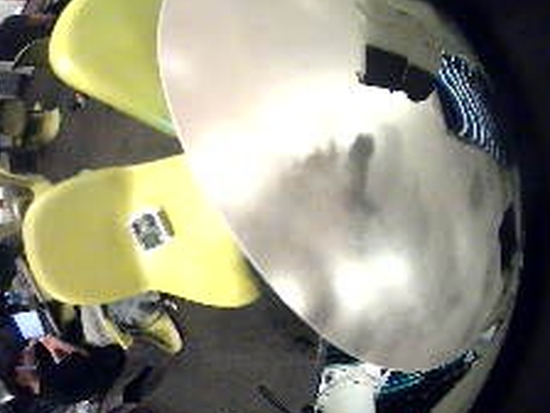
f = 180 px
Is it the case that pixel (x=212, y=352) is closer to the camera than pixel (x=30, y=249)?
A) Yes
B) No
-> B
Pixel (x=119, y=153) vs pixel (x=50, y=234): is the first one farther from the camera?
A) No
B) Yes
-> B
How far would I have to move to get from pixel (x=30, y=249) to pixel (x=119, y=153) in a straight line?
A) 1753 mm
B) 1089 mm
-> B
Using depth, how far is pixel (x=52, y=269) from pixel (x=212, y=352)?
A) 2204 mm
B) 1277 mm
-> B
